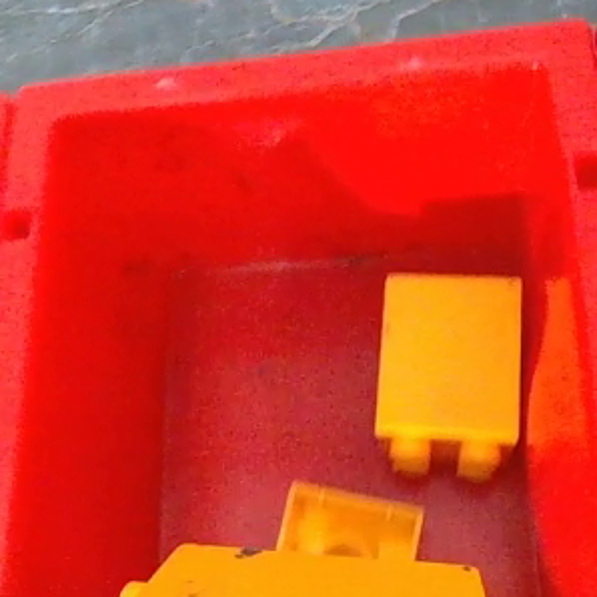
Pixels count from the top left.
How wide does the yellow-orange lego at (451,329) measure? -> About 3.1 centimetres.
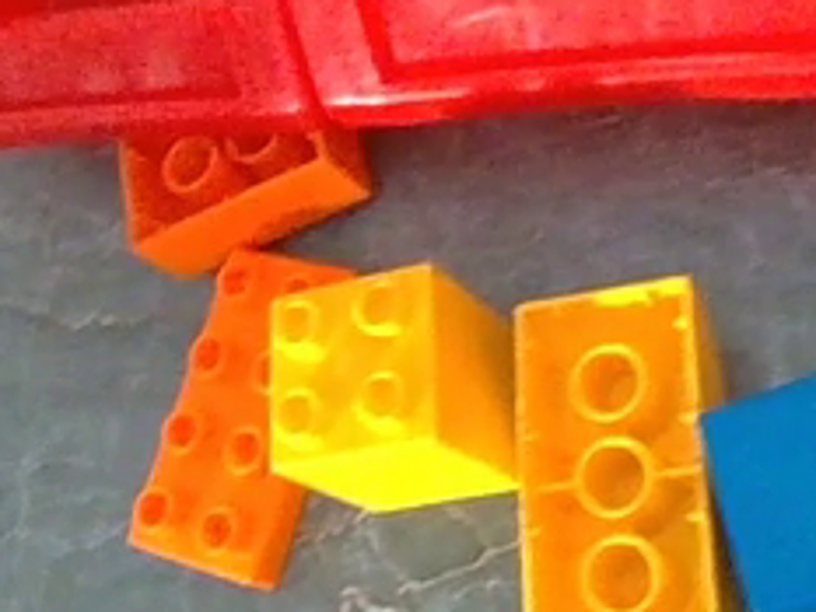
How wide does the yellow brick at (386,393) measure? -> About 4.2 centimetres.
